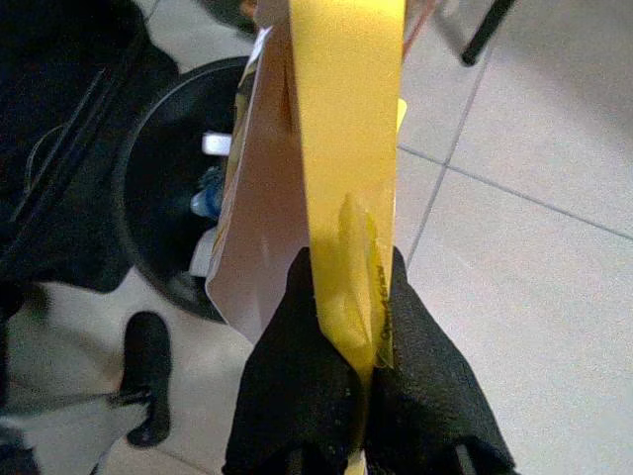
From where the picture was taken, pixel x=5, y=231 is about 36.7 cm away.
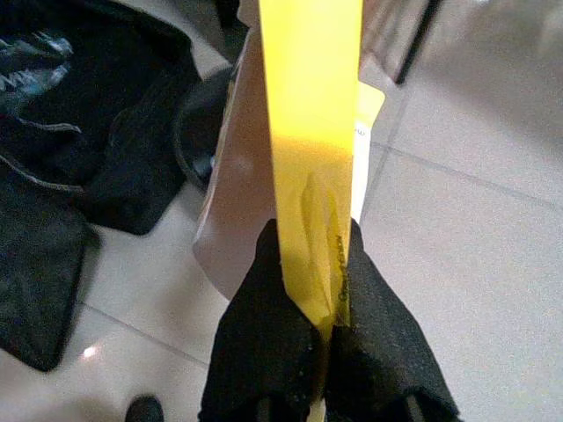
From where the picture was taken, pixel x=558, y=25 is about 83.6 cm away.
